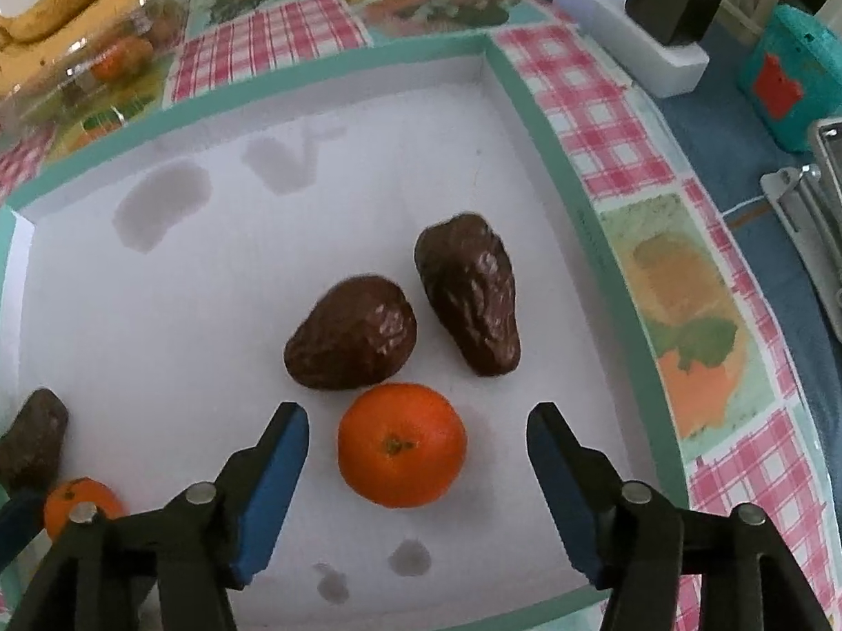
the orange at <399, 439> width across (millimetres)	38
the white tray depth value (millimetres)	160
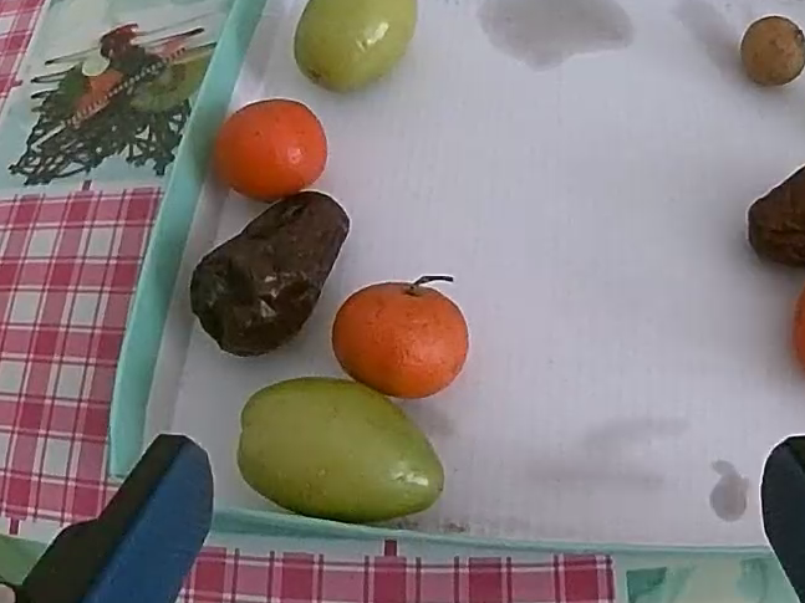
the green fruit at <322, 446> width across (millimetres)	36
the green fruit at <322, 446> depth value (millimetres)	184
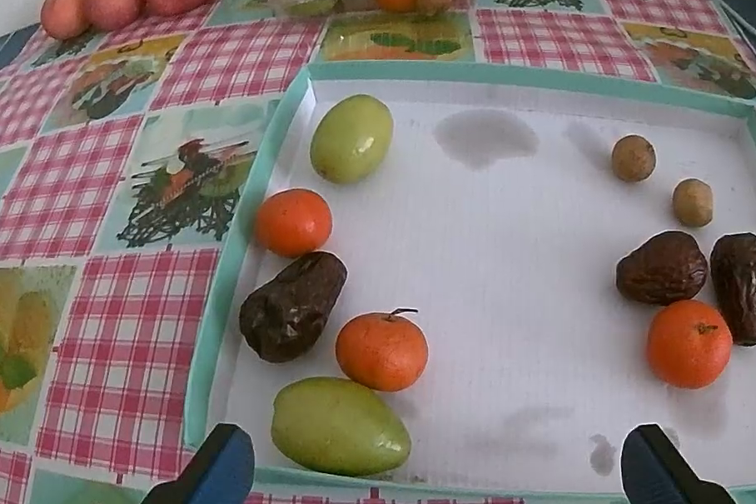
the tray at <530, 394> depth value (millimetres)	220
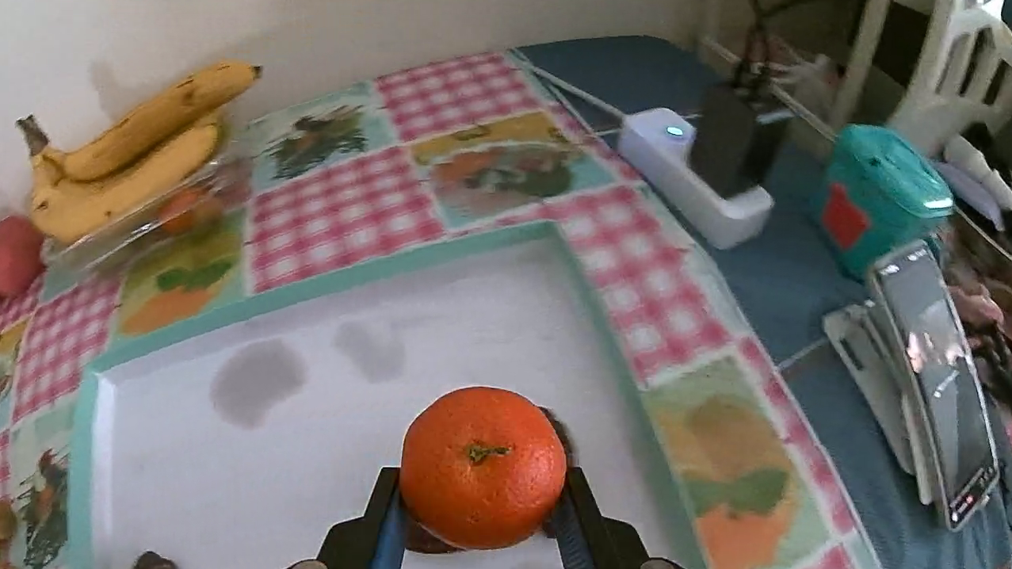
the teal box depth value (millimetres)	212
